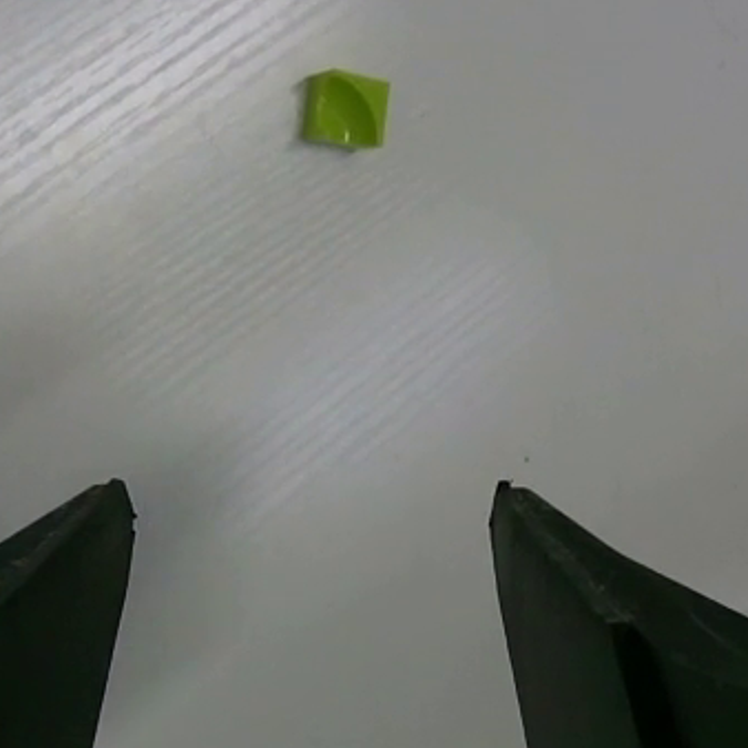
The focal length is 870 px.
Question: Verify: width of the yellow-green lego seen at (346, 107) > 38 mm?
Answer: No.

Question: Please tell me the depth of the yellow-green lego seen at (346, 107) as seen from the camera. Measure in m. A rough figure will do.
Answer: 0.21 m or so.

